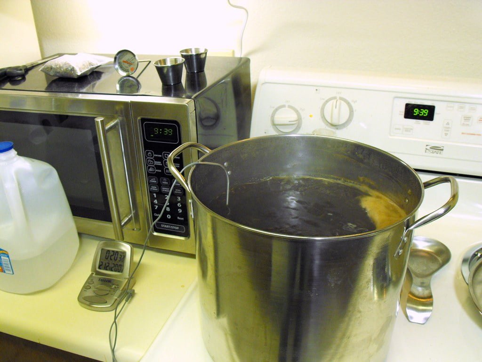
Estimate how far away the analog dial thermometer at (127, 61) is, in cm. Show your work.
Edges: (126, 49), (126, 76)
Actual size ≈ 5.7 cm
Size in pixels = 76 - 49 = 27 px
Focal length ≈ 400 px
Distance = focal length × actual size / size in pixels = 400 × 5.7 / 27 = 84.4 cm
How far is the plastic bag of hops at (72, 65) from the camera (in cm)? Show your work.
Edges: (41, 67), (113, 61)
Actual size ≈ 15.5 cm
Size in pixels = √((113 - 41)² + (67 - 61)²) = 72 px
Distance = focal length × actual size / size in pixels = 400 × 15.5 / 72 = 86.1 cm
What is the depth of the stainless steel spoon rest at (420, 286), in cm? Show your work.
Edges: (433, 239), (413, 323)
Actual size ≈ 15.6 cm
Size in pixels = √((433 - 413)² + (323 - 239)²) = 86 px
Distance = focal length × actual size / size in pixels = 400 × 15.6 / 86 = 72.6 cm
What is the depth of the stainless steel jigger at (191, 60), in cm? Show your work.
Edges: (179, 53), (207, 53)
Actual size ≈ 5.9 cm
Size in pixels = 207 - 179 = 28 px
Distance = focal length × actual size / size in pixels = 400 × 5.9 / 28 = 84.3 cm
